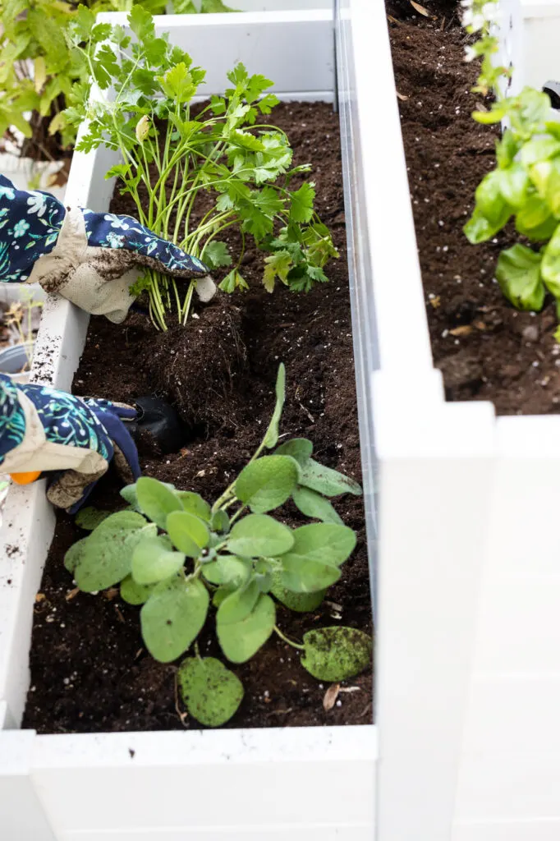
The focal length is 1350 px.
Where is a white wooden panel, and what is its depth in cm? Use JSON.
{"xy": [256, 47], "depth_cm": 138.1}
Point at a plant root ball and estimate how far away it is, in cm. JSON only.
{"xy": [199, 363], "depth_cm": 116.1}
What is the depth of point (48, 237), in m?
1.128
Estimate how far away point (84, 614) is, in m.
1.021
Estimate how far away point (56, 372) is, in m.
1.130
